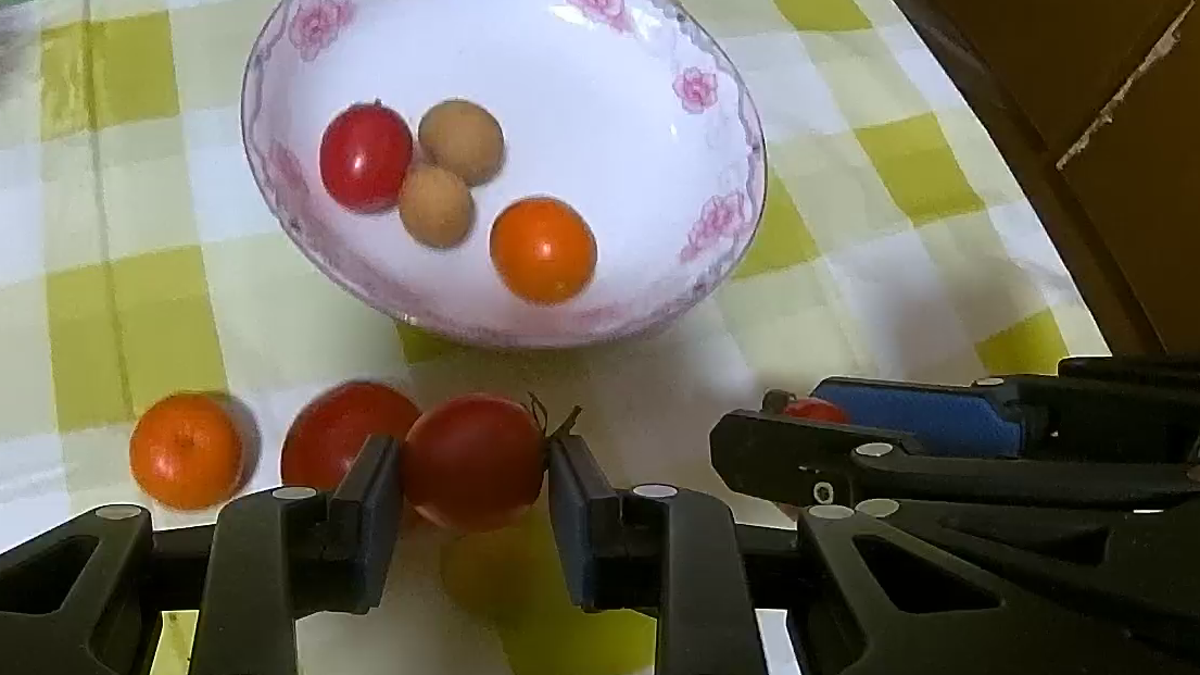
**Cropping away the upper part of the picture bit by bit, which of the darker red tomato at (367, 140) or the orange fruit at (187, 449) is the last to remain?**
the orange fruit

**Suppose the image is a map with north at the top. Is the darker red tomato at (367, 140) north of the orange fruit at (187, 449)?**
yes

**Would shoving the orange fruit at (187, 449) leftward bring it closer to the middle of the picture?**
no

